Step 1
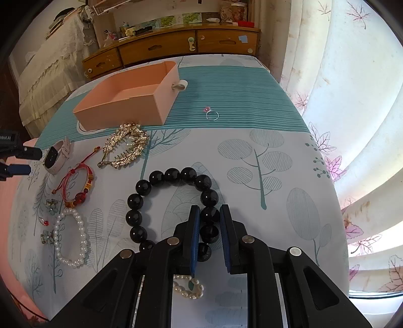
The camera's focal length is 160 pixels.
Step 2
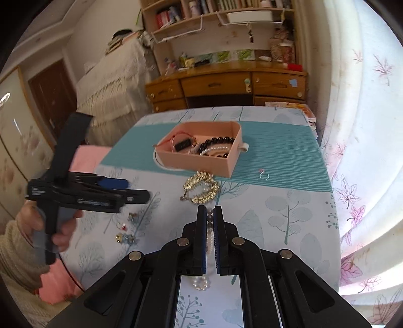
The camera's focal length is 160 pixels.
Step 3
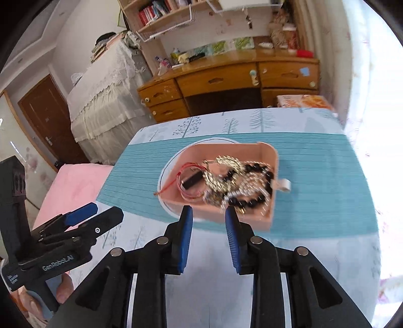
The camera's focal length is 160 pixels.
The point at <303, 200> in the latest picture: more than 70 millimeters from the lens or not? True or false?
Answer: True
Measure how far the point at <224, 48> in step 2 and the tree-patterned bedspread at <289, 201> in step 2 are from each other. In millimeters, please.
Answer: 1433 millimeters
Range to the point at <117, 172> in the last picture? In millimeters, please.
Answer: 361 millimeters
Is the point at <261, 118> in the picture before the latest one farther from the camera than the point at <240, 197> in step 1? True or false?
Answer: True
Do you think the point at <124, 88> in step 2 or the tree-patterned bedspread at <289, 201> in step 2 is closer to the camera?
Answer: The tree-patterned bedspread at <289, 201> in step 2
